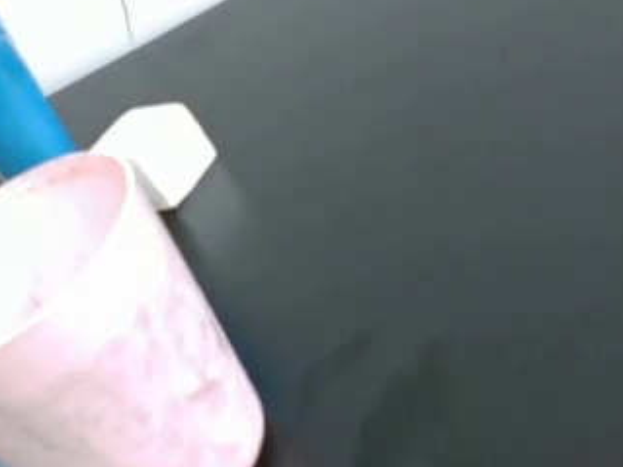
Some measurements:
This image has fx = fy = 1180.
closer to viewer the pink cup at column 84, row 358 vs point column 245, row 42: pink cup at column 84, row 358
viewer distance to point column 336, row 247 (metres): 0.314
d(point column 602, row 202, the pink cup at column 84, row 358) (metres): 0.126
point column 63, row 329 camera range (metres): 0.220
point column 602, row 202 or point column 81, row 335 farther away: point column 602, row 202
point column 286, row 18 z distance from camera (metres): 0.432
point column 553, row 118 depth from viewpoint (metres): 0.310
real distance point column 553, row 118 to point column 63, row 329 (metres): 0.149
